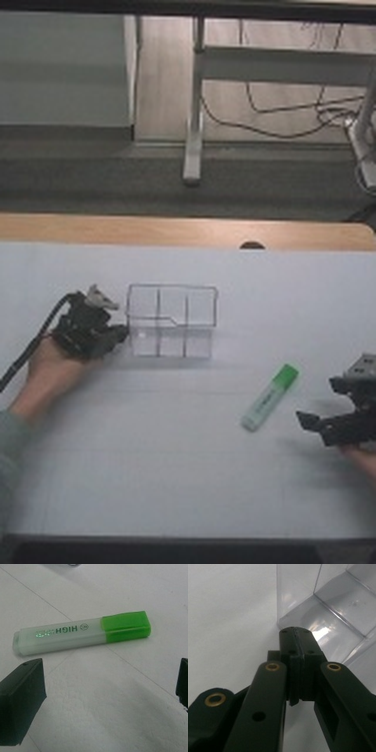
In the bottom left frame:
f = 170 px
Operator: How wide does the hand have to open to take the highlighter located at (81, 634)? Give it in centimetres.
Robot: 2.4
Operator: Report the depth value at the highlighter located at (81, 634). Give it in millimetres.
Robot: 147
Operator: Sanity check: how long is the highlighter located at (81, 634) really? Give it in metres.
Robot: 0.120
